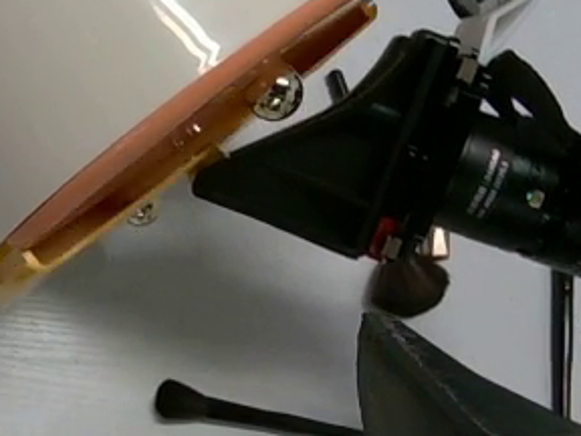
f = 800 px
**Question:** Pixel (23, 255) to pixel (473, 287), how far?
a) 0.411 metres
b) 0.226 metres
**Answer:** a)

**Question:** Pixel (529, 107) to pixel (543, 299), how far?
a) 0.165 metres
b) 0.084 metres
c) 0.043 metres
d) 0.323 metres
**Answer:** d)

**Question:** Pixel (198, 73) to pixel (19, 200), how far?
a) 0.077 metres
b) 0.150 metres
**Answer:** a)

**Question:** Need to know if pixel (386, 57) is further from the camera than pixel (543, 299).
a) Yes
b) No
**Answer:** b)

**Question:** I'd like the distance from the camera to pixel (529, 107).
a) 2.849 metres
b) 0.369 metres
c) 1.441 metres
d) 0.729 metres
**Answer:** b)

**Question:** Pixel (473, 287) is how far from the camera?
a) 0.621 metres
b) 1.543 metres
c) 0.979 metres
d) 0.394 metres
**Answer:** a)

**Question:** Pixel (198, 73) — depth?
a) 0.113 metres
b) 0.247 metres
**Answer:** b)

